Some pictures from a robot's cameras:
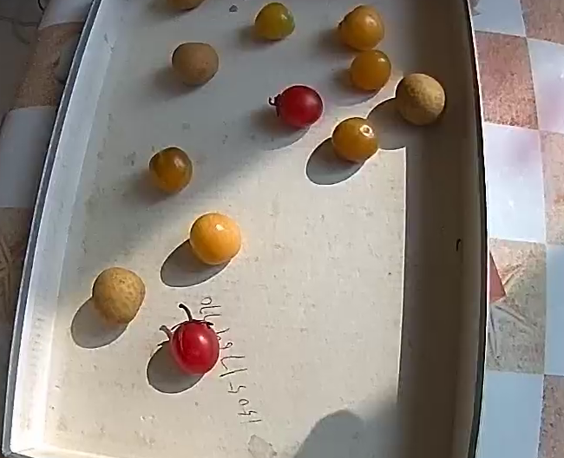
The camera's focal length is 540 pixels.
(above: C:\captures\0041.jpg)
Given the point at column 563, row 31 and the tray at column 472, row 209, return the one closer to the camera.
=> tray at column 472, row 209
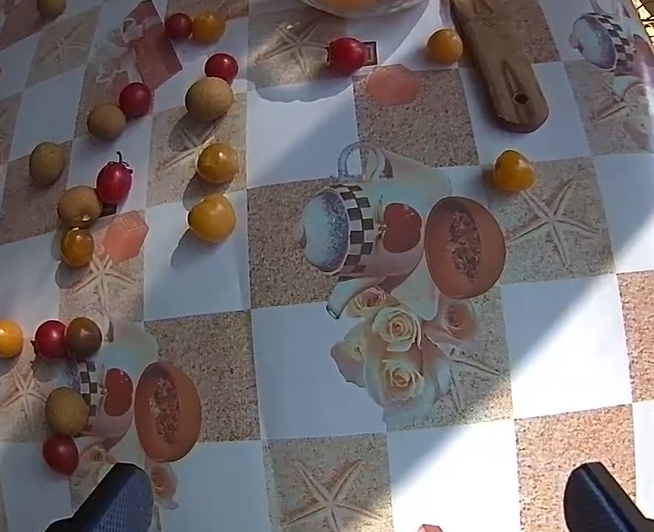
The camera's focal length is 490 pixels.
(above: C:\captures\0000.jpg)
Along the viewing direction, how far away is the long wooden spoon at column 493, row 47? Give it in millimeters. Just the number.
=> 256
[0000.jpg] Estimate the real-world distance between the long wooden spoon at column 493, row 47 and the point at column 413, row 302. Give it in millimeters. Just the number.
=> 158
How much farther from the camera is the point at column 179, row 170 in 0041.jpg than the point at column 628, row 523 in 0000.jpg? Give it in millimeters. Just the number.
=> 190
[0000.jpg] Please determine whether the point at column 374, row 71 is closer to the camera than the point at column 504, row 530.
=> No
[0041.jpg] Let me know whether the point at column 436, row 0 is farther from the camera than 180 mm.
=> Yes
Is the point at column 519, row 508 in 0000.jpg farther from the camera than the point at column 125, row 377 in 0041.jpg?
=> No
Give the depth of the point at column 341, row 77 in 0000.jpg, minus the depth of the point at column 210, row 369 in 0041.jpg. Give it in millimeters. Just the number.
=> 43
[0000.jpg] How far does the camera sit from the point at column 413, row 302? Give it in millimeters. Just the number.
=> 236
